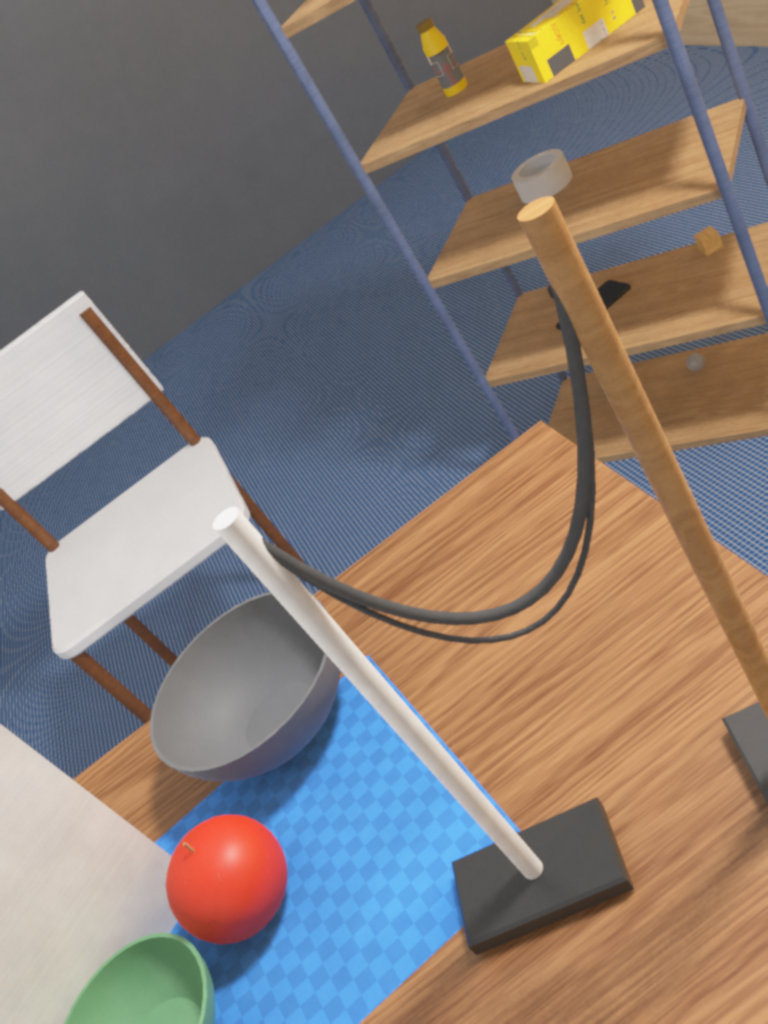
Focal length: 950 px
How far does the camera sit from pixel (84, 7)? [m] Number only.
3.48
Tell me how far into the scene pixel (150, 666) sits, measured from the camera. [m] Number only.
2.39
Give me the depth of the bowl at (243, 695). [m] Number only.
0.84
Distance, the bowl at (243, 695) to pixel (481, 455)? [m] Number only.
1.52
